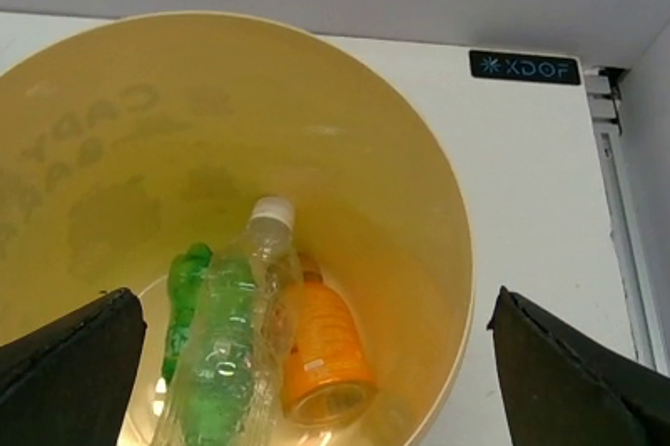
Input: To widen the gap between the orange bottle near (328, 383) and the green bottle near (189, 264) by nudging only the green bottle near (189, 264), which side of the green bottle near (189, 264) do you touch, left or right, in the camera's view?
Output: right
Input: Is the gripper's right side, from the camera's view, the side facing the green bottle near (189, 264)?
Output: no
